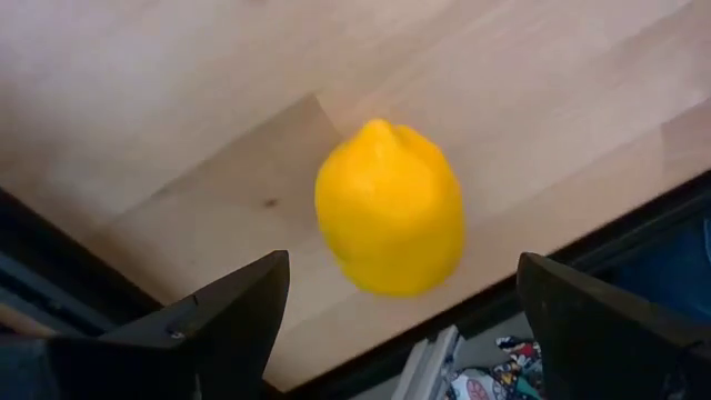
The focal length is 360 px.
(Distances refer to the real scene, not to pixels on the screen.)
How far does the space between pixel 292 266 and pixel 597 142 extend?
14.8cm

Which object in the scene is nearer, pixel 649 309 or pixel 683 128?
pixel 649 309

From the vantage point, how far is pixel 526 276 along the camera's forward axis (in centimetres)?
9.0

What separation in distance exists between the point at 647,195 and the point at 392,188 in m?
0.158

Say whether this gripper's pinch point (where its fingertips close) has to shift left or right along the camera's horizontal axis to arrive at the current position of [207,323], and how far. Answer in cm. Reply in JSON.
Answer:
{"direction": "left", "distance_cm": 3.6}

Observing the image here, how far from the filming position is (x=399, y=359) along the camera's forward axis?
20.7cm

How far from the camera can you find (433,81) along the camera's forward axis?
0.434ft

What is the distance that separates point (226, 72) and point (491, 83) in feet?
0.316

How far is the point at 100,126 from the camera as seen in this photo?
121 millimetres

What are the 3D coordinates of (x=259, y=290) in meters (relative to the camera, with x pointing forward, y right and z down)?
(0.082, -0.023, 0.020)

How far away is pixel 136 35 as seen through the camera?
10.9 centimetres

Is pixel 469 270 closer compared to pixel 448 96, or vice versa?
pixel 448 96

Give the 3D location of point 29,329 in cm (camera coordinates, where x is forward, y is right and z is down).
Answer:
(14.2, -13.1, 5.0)

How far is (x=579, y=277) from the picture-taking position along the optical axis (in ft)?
0.276

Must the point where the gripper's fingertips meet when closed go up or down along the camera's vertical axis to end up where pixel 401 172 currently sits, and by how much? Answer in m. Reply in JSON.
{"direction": "up", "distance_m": 0.028}

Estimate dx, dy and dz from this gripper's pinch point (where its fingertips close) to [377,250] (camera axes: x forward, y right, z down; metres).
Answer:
(-0.002, -0.005, -0.005)

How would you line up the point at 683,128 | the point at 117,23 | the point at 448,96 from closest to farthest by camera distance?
the point at 117,23
the point at 448,96
the point at 683,128

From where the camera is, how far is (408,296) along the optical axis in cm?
11.9

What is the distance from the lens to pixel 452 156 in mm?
150

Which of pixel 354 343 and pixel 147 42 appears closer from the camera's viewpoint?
pixel 147 42

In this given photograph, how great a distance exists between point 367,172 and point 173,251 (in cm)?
9.8

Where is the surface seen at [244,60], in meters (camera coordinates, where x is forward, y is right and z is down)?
(0.118, -0.038, -0.047)

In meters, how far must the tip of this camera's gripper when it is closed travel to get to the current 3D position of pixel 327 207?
0.027

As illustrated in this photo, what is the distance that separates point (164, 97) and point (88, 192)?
0.161 feet

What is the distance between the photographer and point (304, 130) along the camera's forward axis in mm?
134

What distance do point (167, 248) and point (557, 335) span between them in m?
0.143

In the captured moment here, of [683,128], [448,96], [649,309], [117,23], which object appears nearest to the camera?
[649,309]
